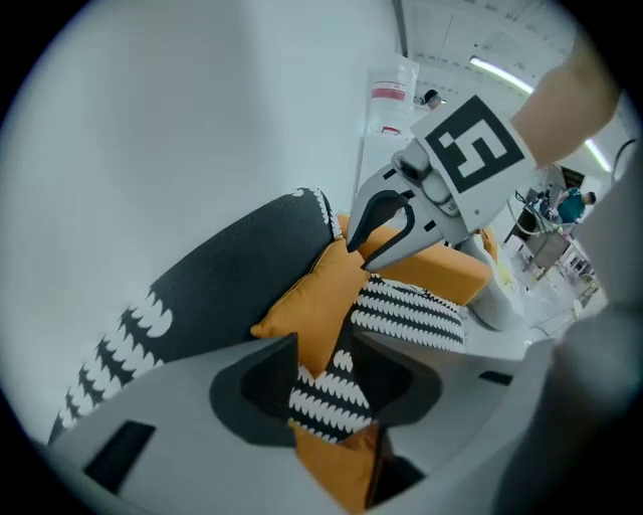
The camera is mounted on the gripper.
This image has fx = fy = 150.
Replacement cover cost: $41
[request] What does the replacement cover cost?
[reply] The replacement cover costs $41.
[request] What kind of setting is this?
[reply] It is a bright indoor room with white walls and ceiling lights, like a lab or workshop.
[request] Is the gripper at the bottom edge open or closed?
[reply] The gripper is open.
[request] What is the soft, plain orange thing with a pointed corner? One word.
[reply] Cushion
[request] The small cushion at 312,297 and pixel 343,206: which is further from the camera?
[reply] Pixel 343,206.
